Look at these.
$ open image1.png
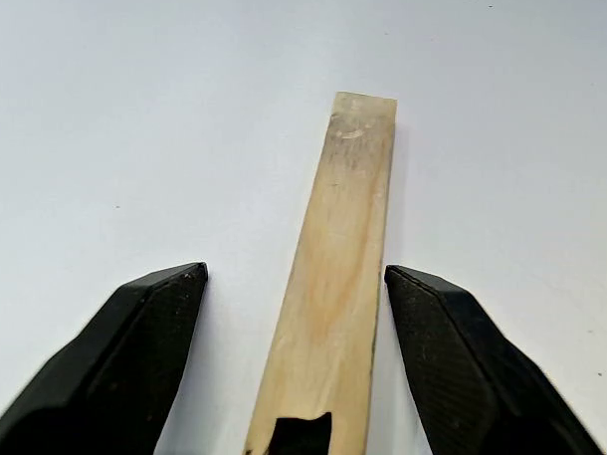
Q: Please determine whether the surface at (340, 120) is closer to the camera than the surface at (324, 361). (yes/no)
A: no
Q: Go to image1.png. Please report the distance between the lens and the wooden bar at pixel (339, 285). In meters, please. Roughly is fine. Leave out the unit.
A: 0.08
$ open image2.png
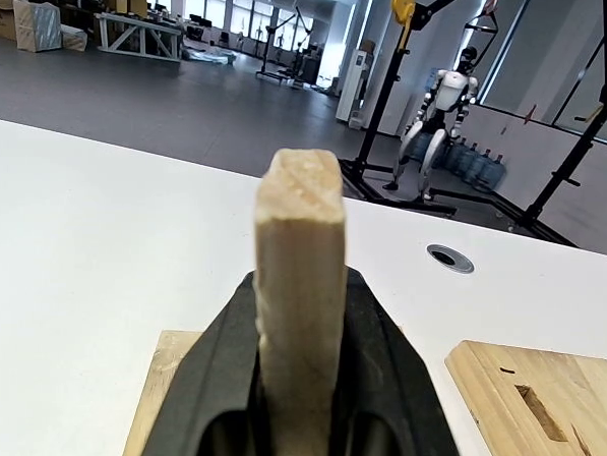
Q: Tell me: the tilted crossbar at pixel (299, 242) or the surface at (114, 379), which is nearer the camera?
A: tilted crossbar at pixel (299, 242)
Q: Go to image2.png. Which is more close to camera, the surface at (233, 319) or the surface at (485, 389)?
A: surface at (233, 319)
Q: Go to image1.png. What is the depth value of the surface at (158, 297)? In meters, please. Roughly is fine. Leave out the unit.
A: 0.07
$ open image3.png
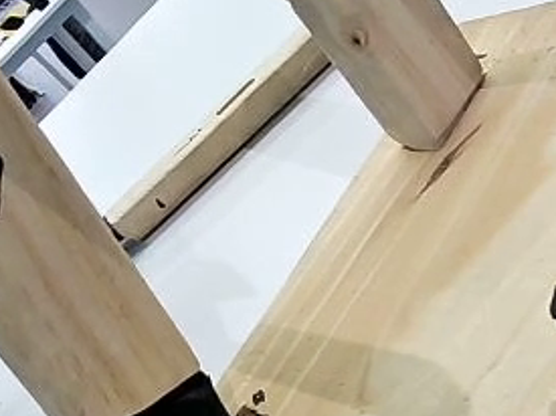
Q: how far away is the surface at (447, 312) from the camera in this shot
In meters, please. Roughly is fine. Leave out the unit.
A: 0.16
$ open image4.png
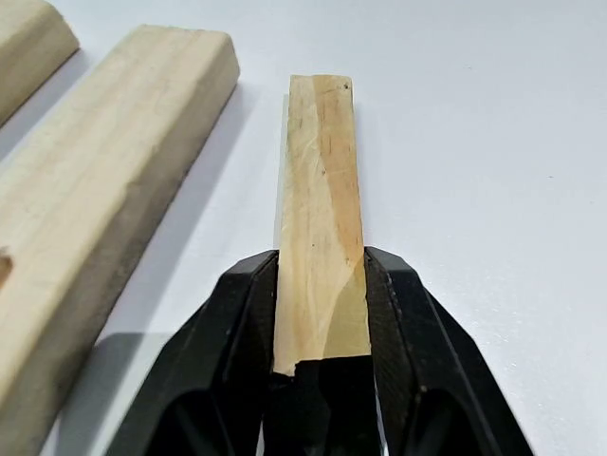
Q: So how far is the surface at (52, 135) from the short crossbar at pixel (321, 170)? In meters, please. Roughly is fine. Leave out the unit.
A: 0.10
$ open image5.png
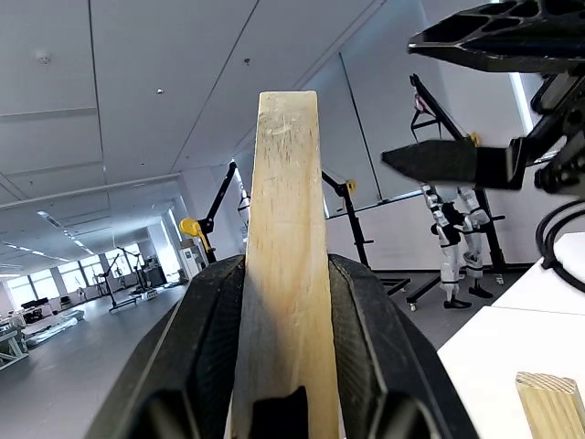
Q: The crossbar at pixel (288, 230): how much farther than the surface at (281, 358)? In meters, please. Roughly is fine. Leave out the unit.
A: 0.02
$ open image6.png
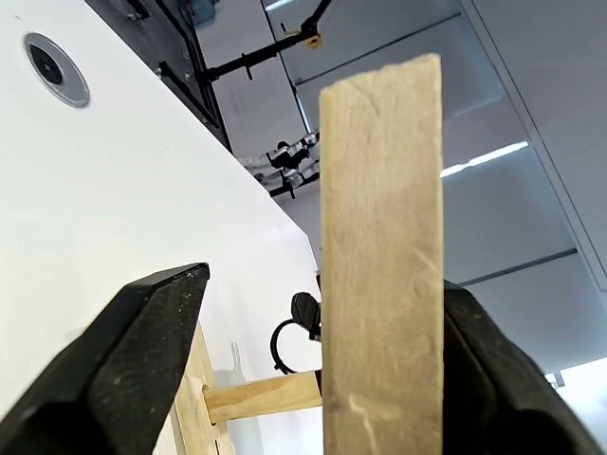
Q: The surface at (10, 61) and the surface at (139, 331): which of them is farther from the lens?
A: surface at (10, 61)
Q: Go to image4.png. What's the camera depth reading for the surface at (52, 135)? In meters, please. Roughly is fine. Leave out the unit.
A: 0.11
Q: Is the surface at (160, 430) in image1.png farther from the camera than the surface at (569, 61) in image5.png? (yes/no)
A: no
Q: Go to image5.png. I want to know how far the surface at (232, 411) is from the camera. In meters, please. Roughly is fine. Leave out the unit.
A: 0.07
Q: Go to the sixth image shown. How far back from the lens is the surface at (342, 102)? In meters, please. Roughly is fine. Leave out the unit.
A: 0.06
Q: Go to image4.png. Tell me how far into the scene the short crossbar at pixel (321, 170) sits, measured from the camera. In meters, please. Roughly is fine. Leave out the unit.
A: 0.11
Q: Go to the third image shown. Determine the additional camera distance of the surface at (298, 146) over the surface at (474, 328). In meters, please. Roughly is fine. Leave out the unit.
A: 0.17
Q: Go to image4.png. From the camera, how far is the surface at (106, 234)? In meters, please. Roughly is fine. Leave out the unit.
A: 0.09
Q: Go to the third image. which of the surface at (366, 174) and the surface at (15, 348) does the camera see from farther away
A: surface at (366, 174)
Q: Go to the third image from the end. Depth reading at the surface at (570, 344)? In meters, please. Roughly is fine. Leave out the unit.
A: 0.10
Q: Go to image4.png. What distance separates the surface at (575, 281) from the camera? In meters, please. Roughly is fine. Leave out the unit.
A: 0.11
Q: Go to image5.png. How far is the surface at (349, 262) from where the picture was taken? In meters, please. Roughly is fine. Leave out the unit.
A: 0.09
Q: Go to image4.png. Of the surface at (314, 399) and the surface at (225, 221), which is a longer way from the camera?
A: surface at (225, 221)
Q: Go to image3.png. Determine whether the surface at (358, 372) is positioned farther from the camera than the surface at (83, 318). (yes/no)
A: yes
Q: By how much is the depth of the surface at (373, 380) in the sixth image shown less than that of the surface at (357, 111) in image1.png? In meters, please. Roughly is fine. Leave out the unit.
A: 0.06
